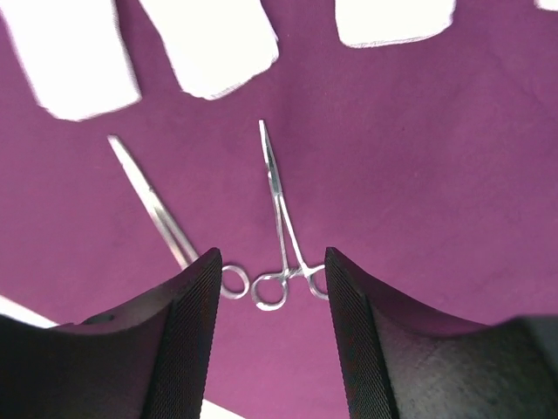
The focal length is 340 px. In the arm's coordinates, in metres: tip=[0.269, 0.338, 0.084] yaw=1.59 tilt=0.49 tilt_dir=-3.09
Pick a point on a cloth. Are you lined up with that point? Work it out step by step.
Cloth: at (72, 56)
Spot straight below the gripper: (275, 205)
Offset right in the image ≈ -0.097 m
Offset up in the image ≈ 0.082 m
Image right, in the arm's axes = (cos(yaw), sin(yaw)) = (cos(1.59), sin(1.59)) = (-0.019, 1.000)
Image up, in the arm's axes = (-sin(yaw), cos(yaw)) = (-1.000, -0.019)
Move = offset right × image right + offset up × image up = -0.097 × (-0.019, 1.000) + 0.082 × (-1.000, -0.019) = (-0.080, -0.099) m
Goal = tip + move = (0.269, 0.338) + (-0.080, -0.099) = (0.189, 0.239) m
Distance to move = √((-0.080)² + (-0.099)²) = 0.127 m
Lined up (within 0.02 m)? 0.127 ≥ 0.02, so no
